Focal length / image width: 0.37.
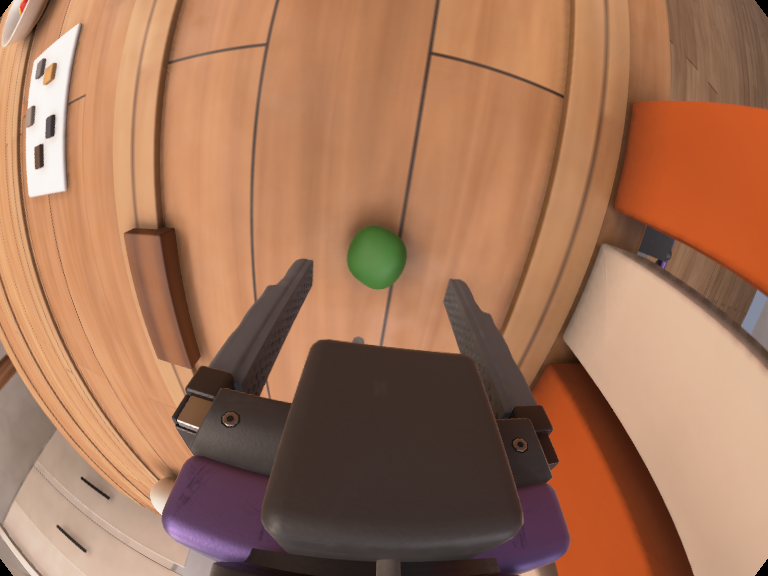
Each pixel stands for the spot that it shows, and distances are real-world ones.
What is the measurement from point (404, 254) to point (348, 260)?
0.117 feet

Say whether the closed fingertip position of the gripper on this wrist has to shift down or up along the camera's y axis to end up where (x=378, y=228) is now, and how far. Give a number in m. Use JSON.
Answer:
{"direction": "up", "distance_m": 0.033}

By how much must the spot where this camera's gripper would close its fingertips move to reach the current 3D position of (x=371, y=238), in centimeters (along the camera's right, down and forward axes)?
(-0.5, -2.6, 0.0)

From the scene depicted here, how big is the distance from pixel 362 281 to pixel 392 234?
0.117 ft

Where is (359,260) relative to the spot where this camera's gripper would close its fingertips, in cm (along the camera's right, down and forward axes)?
(-1.3, -1.3, 0.2)

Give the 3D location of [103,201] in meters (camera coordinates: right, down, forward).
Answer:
(-0.275, -0.085, 0.170)

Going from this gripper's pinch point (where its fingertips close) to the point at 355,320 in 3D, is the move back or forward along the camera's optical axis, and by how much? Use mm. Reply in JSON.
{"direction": "forward", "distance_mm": 57}

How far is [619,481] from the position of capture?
0.394ft

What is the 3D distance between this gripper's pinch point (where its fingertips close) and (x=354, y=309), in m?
0.06

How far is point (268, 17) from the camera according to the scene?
4.65 inches

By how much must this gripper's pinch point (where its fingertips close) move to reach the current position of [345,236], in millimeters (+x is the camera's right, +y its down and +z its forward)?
(-25, -32, 25)

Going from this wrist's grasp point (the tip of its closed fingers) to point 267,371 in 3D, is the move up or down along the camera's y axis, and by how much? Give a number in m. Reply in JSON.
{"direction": "down", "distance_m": 0.035}

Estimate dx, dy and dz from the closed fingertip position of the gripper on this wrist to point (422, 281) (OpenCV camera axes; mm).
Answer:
(31, -1, 41)

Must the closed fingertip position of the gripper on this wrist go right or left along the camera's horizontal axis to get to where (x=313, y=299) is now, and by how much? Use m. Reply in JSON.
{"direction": "left", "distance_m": 0.053}

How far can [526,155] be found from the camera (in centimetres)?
16.5

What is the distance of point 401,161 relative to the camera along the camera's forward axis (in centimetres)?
17.0

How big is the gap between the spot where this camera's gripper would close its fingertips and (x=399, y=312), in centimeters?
6.0

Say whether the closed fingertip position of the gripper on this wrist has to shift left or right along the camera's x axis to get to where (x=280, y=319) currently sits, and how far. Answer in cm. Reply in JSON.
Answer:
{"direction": "left", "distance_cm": 4.0}

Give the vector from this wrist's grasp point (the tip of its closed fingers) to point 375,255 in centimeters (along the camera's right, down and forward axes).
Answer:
(-0.3, -1.5, -0.1)

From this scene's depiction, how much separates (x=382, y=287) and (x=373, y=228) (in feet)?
0.12
